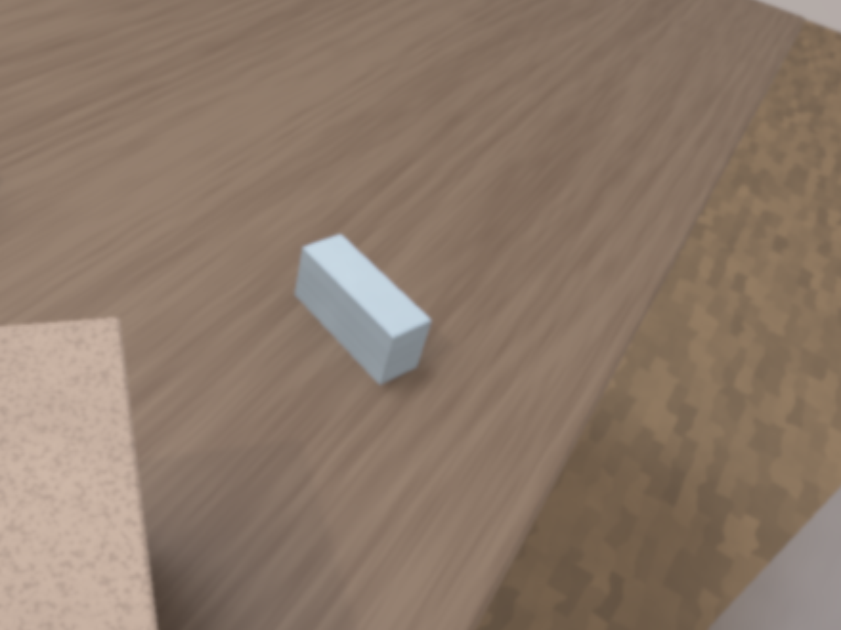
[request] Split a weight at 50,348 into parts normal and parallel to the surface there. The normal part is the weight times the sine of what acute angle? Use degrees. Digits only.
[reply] 90
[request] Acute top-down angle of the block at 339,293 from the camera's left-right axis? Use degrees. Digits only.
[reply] 49
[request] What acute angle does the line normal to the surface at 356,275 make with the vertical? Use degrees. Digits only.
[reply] 0
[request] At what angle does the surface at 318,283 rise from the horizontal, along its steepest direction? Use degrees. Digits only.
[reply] 90
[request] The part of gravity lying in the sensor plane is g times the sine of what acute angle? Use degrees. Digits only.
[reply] 49
